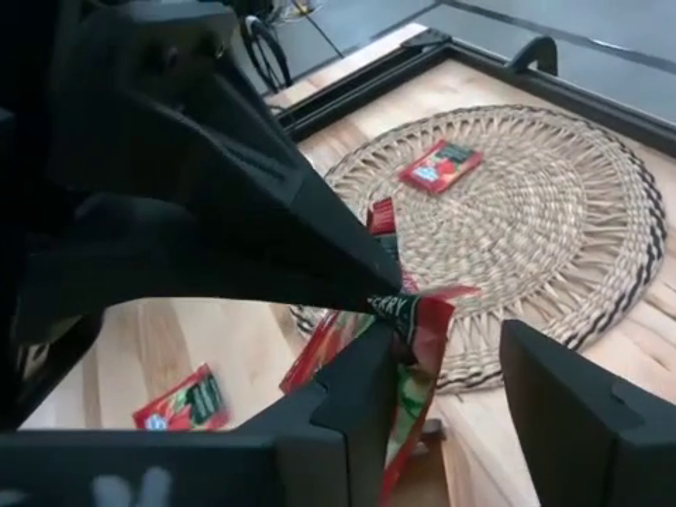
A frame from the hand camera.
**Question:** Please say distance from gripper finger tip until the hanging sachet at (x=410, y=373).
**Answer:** 1.7 cm

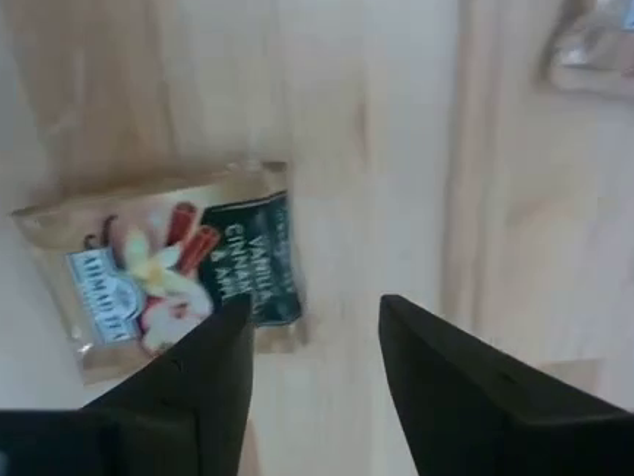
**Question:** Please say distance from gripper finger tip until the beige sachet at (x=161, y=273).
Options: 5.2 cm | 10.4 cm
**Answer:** 5.2 cm

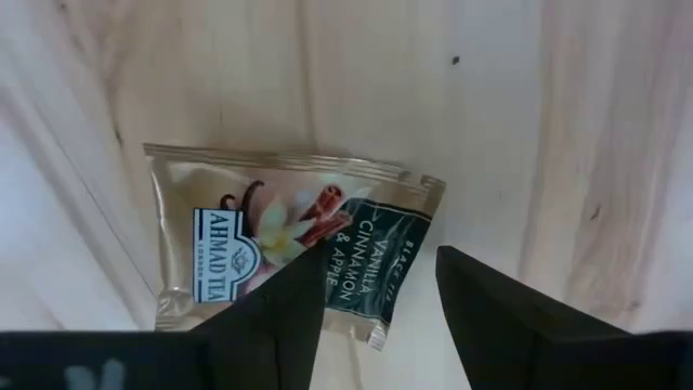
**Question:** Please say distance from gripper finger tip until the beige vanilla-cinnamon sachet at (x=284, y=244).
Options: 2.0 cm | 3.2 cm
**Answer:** 3.2 cm

